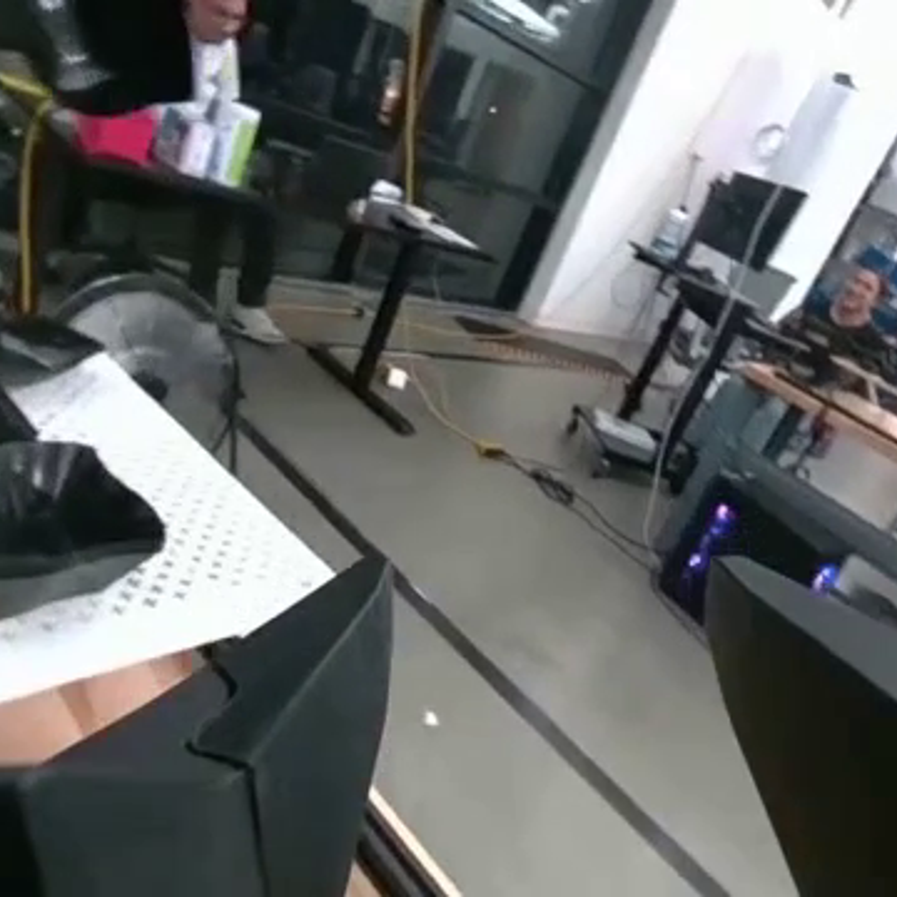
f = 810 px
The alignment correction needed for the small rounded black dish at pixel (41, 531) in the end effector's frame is 8.6 inches to the left and 4.4 inches down.
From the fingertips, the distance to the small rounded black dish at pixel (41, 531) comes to 13.4 inches.
